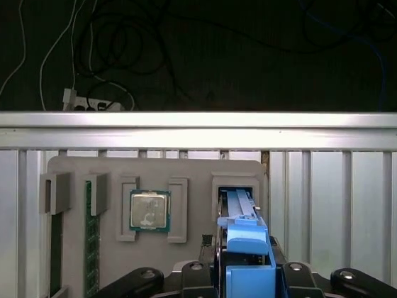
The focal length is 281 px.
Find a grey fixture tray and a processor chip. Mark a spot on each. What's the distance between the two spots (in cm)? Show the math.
Grey fixture tray: pixel (186, 167), depth ≈ 27.0 cm
Processor chip: pixel (150, 210), depth ≈ 25.8 cm
Offset across the image ≈ 5.0 cm
Depth offset = 27.0 - 25.8 = 1.2 cm
Distance = √(offset across the image² + depth offset²) = √(5.0² + 1.2²) = 5.1 cm
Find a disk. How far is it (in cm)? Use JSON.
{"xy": [241, 210], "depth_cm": 17.5}
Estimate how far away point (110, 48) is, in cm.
113.1
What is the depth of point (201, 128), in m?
0.278
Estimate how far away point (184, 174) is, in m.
0.269
